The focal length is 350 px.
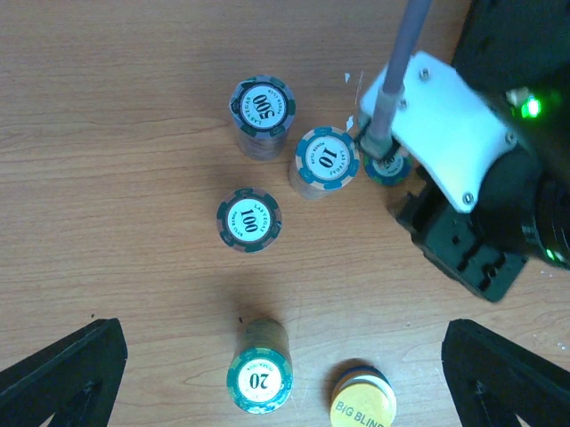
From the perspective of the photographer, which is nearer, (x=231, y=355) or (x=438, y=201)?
(x=438, y=201)

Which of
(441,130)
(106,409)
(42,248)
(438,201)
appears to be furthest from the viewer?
(42,248)

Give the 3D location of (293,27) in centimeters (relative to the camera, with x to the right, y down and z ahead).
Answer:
(1.0, -15.7, 28.8)

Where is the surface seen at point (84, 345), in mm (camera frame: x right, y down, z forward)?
(-44, 29, 77)

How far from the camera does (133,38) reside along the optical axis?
0.279 meters

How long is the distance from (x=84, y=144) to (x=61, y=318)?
136 mm

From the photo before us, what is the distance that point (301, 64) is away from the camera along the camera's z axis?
287mm

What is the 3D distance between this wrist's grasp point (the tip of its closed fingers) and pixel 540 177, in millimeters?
130

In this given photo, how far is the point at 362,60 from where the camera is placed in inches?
11.42

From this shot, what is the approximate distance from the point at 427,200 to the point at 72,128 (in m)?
0.267

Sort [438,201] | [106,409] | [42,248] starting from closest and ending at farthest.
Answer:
[106,409] → [438,201] → [42,248]

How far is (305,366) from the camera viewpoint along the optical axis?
27.7 centimetres

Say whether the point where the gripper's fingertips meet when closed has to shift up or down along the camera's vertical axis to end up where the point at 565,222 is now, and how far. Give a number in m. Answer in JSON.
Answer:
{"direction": "up", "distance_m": 0.031}

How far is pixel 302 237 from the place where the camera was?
28.1 cm

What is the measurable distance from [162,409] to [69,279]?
4.89 inches

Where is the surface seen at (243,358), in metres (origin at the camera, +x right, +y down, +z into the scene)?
(-0.023, 0.086, 0.208)

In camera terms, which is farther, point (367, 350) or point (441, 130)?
point (367, 350)

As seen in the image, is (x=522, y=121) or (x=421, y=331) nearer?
(x=522, y=121)

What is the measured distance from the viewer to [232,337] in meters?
0.275

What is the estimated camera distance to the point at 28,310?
0.871 feet

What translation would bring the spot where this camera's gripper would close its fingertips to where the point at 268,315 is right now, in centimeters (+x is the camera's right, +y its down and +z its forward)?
(-1.1, 4.5, 18.2)

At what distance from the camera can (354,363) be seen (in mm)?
280

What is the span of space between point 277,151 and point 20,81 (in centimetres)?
21.2

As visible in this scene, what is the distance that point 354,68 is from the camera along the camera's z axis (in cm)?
28.9

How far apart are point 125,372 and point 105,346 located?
217 mm

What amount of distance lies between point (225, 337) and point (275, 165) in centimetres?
14.3

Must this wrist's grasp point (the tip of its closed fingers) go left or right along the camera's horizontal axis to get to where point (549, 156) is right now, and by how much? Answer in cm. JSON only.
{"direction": "right", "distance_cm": 7.9}
